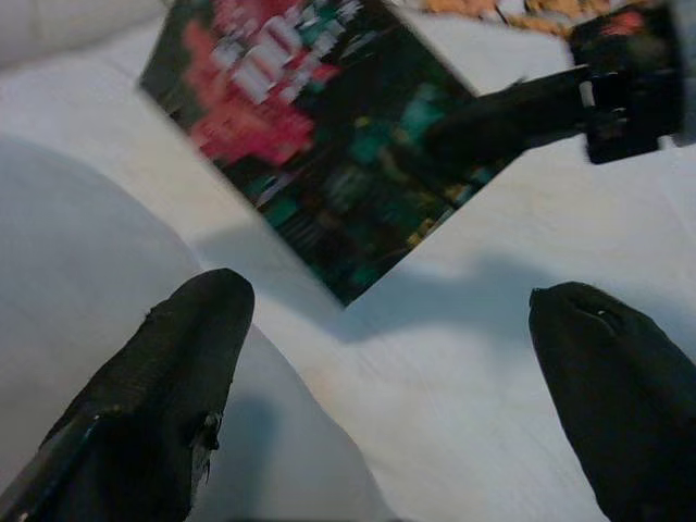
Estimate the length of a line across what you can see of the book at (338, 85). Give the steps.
True size ≈ 14.0 cm
Edge pixels: (232, 185), (404, 25)
Size in the image = sqrt((404 - 232)^2 + (185 - 25)^2) = 235 px
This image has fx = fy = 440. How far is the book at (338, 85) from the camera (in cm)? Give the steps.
Distance from the camera = focal length * true size / size in the image = 440 * 14.0 / 235 = 26.2 cm
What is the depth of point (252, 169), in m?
0.278
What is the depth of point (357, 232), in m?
0.267
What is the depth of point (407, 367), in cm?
30.4
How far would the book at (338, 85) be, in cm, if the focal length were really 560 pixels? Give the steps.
Distance from the camera = focal length * true size / size in the image = 560 * 14.0 / 235 = 33.4 cm
